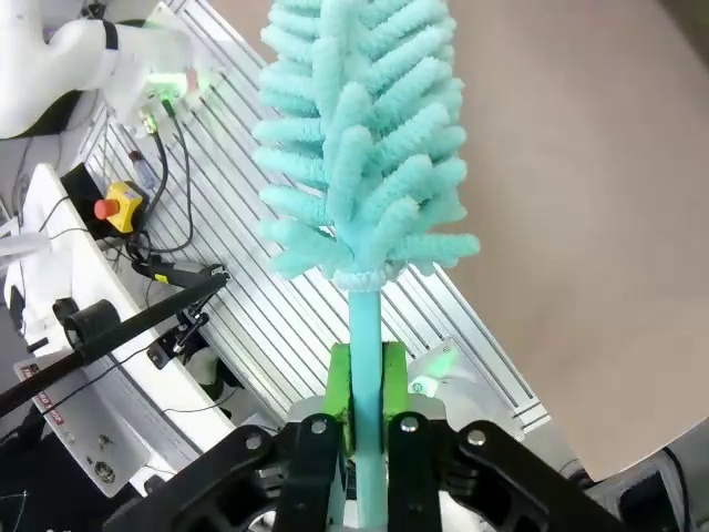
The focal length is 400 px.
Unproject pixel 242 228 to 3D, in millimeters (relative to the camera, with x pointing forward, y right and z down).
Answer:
(673, -195, -78)

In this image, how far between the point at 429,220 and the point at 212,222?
64.6cm

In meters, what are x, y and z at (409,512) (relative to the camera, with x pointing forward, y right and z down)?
(0.073, 0.012, 0.050)

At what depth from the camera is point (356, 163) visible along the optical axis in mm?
96

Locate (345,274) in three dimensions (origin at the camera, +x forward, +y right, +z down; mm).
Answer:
(111, -3, 0)

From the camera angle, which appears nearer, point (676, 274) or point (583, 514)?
point (583, 514)

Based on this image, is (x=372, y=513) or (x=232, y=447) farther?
(x=372, y=513)

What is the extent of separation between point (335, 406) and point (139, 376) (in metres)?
0.78

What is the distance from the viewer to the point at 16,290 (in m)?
0.84

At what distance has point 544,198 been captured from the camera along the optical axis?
1.252 feet

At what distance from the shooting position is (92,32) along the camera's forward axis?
0.40 m

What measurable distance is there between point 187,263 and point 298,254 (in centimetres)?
66.3

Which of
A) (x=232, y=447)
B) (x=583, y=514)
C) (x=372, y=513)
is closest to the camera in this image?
(x=583, y=514)

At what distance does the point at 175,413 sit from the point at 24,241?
1.472ft

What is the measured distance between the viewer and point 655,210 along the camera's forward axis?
1.115 feet

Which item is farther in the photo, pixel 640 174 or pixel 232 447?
pixel 640 174

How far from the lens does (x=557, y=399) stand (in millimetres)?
438

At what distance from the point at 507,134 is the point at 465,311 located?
29.4 centimetres

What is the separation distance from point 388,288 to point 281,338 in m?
0.23

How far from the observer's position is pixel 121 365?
74.0cm

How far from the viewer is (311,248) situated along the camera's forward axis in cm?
10.8

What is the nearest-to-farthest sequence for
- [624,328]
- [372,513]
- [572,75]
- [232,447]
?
[232,447] → [372,513] → [572,75] → [624,328]

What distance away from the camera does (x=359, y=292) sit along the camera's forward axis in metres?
0.11
